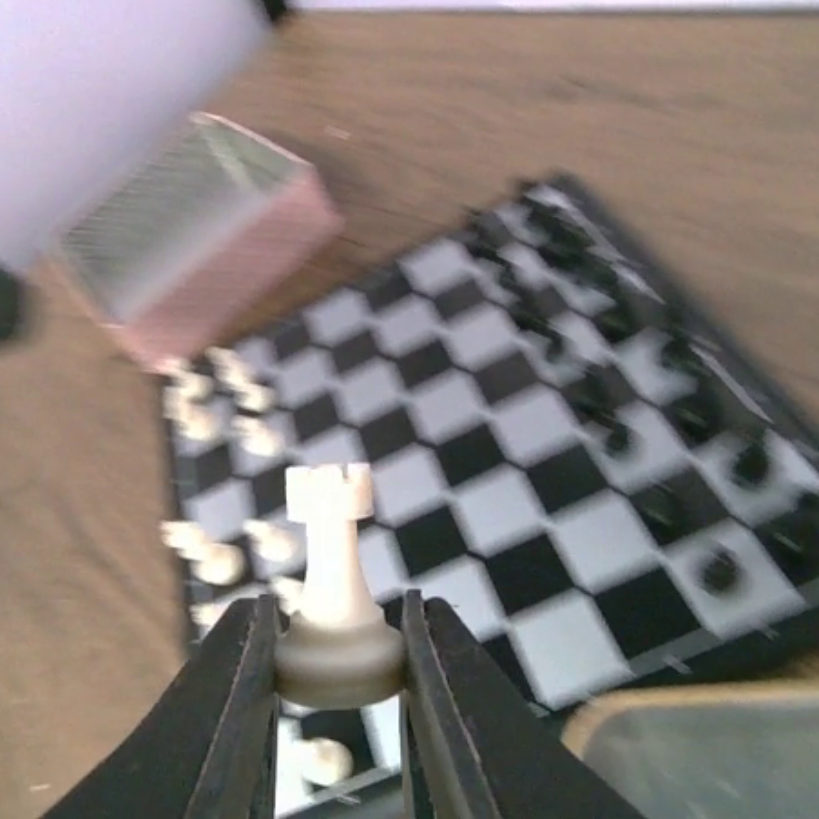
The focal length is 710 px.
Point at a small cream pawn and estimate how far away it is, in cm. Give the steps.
Position in the image: (323, 760)
Edge pixels: (299, 761), (352, 761)
Apparent size = 352 - 299 = 53 px
True size ≈ 2.1 cm
Distance from the camera = focal length × true size / apparent size = 710 × 2.1 / 53 = 28.1 cm
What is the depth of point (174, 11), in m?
0.740
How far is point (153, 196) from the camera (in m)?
0.594
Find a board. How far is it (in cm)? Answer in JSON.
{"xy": [616, 501], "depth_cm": 28.6}
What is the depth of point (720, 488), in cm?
27.2
